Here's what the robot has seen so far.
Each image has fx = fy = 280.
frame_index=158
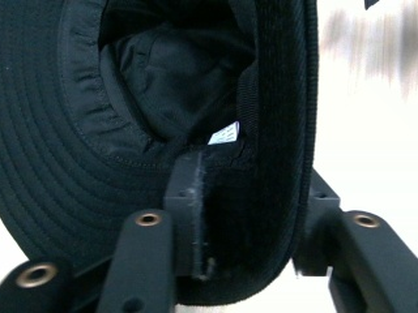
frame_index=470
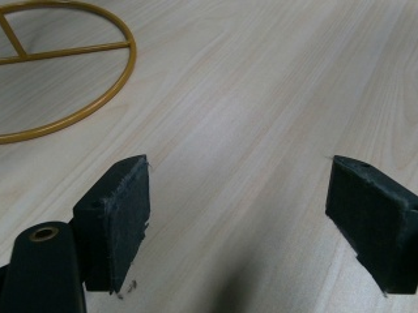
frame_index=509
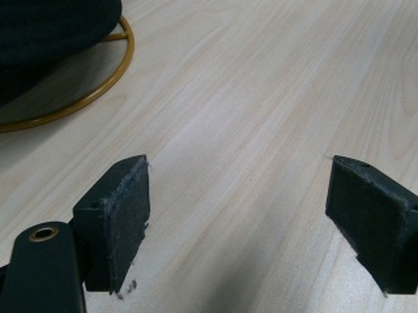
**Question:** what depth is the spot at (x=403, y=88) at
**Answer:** Around 20.7 centimetres.

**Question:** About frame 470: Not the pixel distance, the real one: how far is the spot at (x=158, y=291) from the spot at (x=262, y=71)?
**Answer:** Around 16.8 centimetres.

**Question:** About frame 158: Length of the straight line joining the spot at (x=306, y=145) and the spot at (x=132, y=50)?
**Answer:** Around 22.9 centimetres.

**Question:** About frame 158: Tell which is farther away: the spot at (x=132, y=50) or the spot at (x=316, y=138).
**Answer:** The spot at (x=132, y=50).

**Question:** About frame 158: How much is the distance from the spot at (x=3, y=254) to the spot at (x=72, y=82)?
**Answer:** Around 12.9 centimetres.

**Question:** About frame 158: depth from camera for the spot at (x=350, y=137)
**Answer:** Around 21.4 centimetres.

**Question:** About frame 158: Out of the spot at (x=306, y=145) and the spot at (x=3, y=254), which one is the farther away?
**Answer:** The spot at (x=3, y=254).

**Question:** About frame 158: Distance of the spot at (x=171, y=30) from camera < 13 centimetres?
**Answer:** No.

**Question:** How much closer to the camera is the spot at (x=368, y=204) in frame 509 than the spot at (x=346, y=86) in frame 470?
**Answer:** 13.1 centimetres.

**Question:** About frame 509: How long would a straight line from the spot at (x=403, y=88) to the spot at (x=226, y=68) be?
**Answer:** Around 13.2 centimetres.

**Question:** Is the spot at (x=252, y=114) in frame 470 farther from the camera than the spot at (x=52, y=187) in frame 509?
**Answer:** Yes.

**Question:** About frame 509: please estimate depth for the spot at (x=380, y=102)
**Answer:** Around 19.8 centimetres.

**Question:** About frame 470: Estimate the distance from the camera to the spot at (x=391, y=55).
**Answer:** Around 23.4 centimetres.

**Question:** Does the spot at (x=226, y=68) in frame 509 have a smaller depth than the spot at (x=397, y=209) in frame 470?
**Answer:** No.

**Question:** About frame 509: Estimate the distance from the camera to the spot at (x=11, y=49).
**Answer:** Around 12.3 centimetres.

